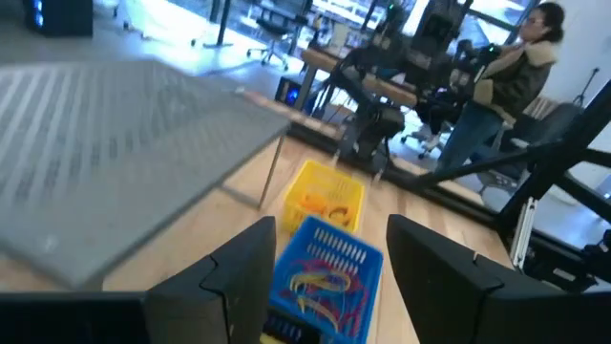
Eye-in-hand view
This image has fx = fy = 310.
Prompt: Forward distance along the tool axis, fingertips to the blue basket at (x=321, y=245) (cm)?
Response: 27.5 cm

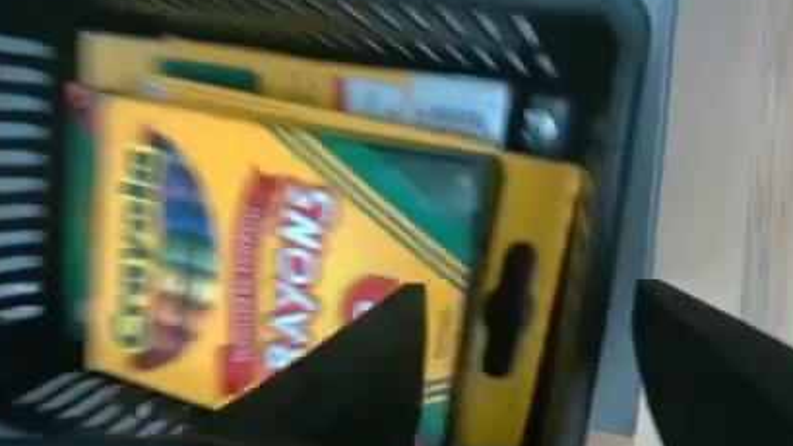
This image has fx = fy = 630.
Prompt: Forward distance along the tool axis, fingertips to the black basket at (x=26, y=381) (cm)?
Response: 3.2 cm

